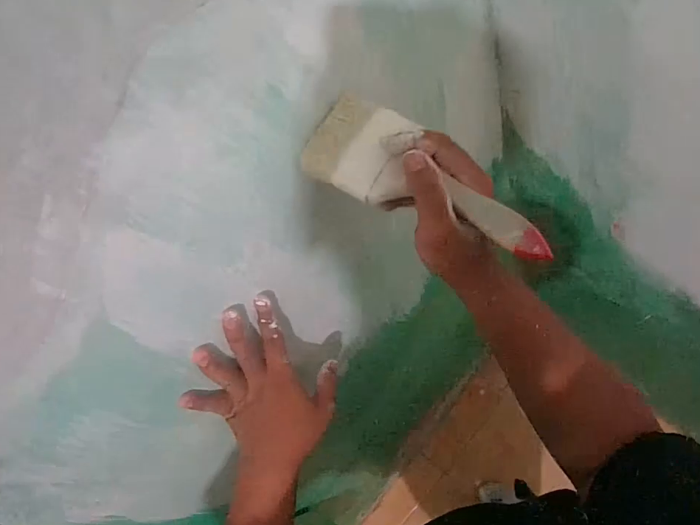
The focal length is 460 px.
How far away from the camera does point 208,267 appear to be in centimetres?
31.7

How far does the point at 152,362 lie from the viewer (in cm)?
30.8

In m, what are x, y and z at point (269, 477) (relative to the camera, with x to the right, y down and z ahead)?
(-0.065, 0.181, 0.348)

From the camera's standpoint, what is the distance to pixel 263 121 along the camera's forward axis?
29.6cm

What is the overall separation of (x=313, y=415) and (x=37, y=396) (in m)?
0.234

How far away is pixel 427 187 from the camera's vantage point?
0.293m

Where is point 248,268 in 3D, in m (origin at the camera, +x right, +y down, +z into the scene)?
(-0.080, 0.004, 0.355)

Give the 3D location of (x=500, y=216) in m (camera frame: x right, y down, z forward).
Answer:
(0.100, -0.033, 0.290)

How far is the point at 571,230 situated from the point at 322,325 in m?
0.554

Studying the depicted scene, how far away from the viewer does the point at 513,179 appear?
771 millimetres

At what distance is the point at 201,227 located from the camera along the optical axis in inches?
11.59

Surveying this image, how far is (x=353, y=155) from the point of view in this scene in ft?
1.063

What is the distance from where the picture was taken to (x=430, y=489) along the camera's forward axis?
1.304m

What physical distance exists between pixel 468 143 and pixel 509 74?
11.6 cm

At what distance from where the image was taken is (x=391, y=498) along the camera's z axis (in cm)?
134.8
